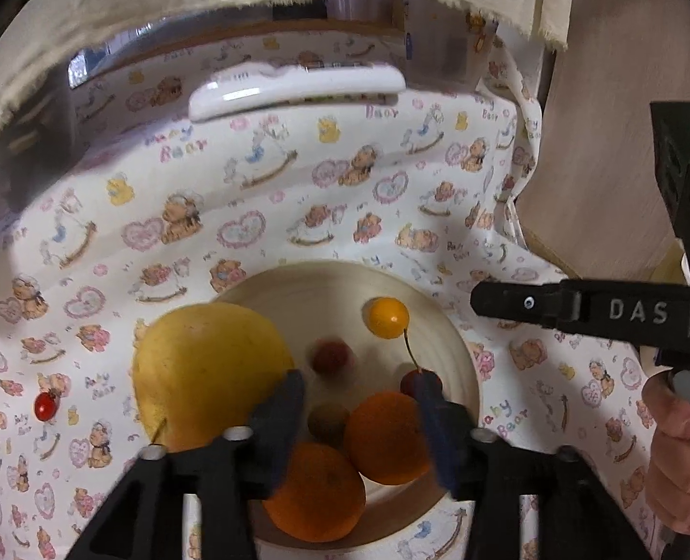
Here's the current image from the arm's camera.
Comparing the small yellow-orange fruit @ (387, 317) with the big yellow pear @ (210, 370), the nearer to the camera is the big yellow pear.
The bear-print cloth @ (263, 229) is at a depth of 211mm.
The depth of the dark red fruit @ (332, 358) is 185mm.
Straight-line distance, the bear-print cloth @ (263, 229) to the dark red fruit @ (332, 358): 105mm.
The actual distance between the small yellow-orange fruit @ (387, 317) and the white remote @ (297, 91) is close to 154mm.
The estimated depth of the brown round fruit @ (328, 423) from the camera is 160mm.
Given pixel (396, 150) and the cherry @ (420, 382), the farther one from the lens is pixel (396, 150).
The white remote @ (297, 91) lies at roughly 149mm from the camera.
